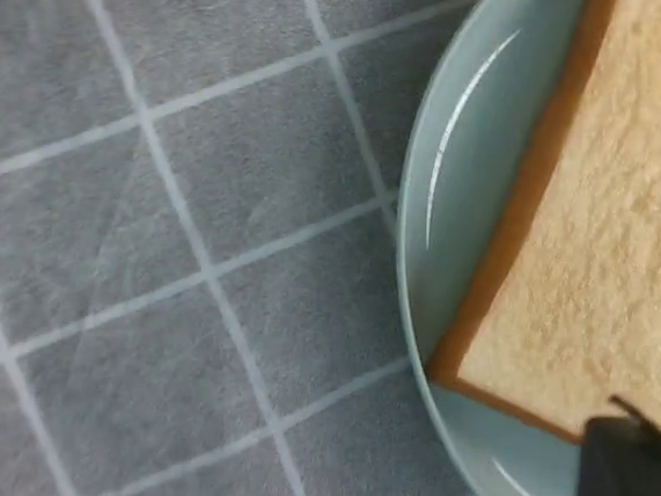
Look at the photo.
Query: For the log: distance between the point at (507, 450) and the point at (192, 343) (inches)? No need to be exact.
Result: ~3 inches
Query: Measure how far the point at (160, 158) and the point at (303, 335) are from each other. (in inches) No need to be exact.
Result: ~2 inches
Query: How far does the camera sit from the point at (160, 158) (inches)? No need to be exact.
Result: ~9 inches
